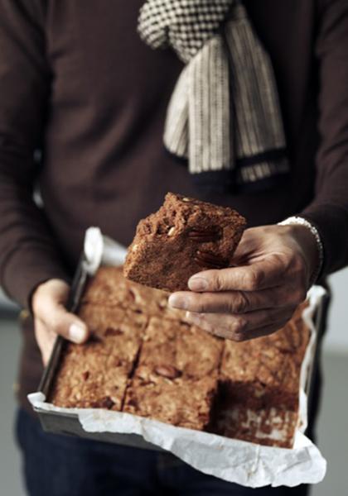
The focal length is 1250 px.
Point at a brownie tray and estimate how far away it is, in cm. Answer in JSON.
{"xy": [118, 438], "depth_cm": 129.9}
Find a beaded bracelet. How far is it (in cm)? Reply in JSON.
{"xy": [317, 240], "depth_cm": 128.0}
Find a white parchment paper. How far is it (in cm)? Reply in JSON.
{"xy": [207, 444], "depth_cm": 127.3}
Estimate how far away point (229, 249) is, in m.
1.21
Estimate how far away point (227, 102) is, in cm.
144.2
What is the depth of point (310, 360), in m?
1.38
